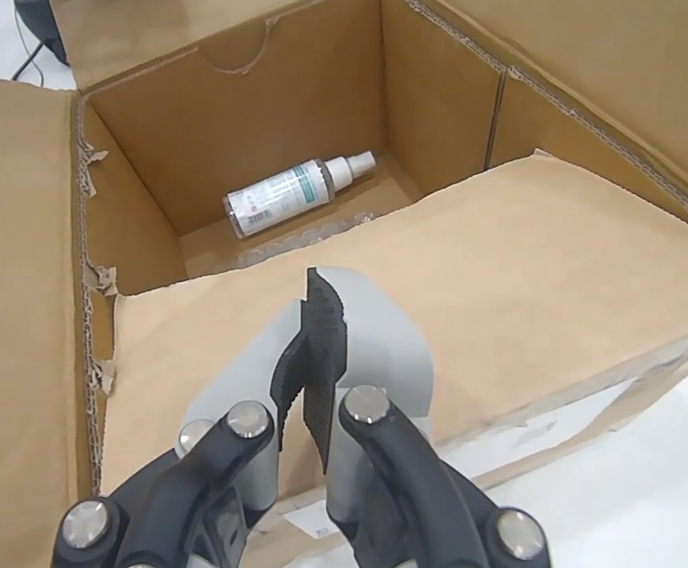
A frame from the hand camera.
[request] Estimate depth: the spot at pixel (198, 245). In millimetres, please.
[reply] The depth is 405 millimetres.
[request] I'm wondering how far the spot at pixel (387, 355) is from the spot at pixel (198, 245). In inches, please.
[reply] Close to 14 inches.
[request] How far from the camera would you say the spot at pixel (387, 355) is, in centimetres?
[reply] About 10 centimetres from the camera.
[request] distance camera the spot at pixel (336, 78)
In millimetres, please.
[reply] About 356 millimetres from the camera.
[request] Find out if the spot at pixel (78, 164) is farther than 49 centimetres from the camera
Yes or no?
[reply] No.
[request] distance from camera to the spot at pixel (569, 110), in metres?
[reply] Depth: 0.21 metres.
